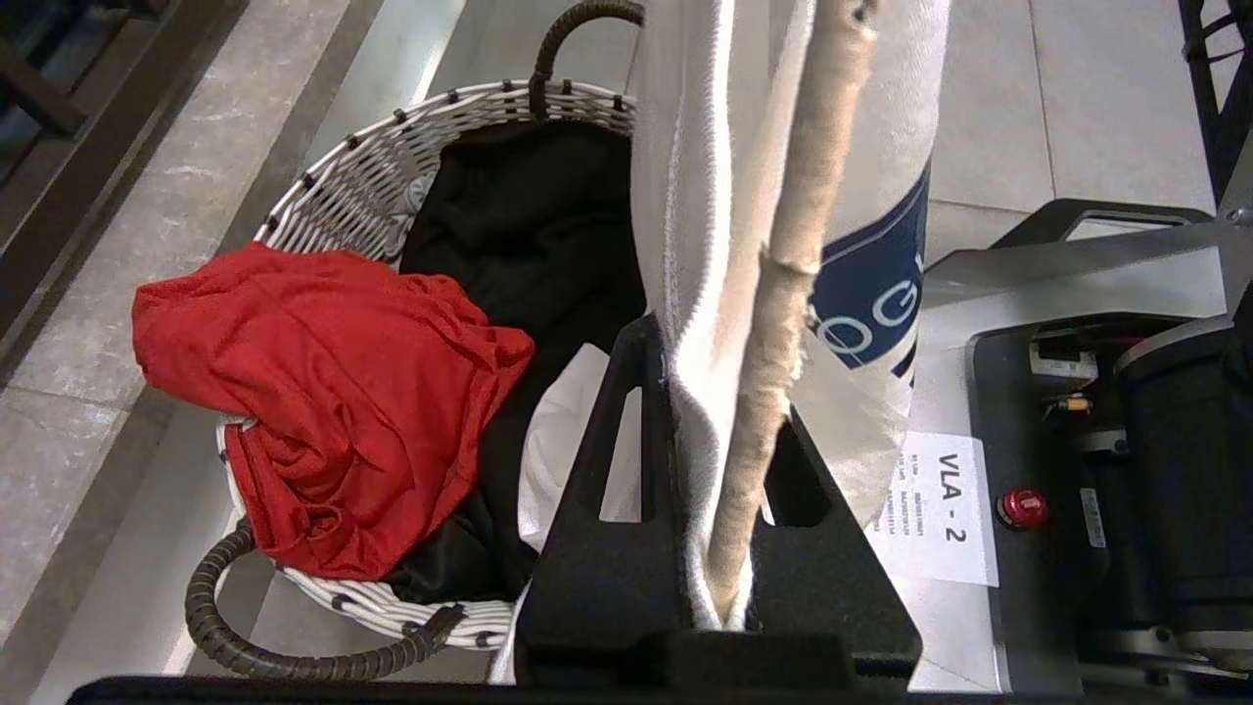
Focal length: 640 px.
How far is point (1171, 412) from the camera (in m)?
0.36
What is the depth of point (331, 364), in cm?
34.5
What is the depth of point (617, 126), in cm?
47.1
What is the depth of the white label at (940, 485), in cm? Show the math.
True span ≈ 10.4 cm
Edge pixels: (929, 579), (947, 434)
Span in pixels = √((947 − 929)² + (579 − 434)²) = 146 px
Depth = focal length × true span / span in pixels = 640 × 10.4 / 146 = 45.6 cm
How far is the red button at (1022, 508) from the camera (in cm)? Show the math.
True span ≈ 3.4 cm
Edge pixels: (997, 511), (1047, 506)
Span in pixels = √((1047 − 997)² + (511 − 506)²) = 50 px
Depth = focal length × true span / span in pixels = 640 × 3.4 / 50 = 43.5 cm
